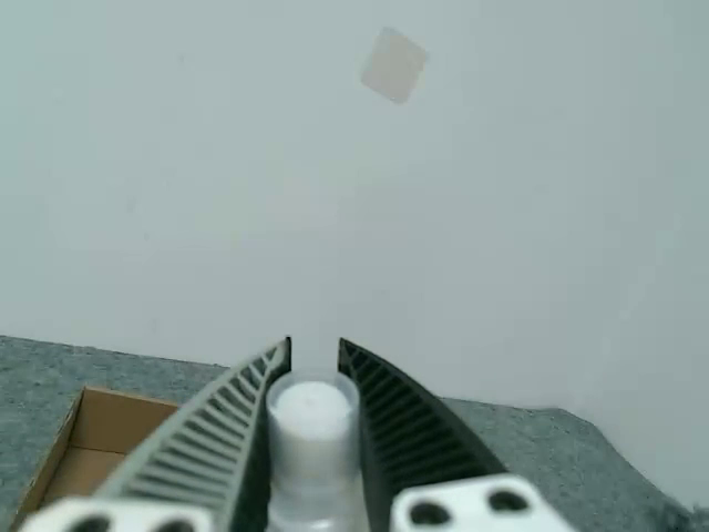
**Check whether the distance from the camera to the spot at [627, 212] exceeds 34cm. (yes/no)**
Yes

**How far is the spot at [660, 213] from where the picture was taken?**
68.1cm

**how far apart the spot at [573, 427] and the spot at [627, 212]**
33.7cm

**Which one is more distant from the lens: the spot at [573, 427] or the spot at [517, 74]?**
The spot at [573, 427]

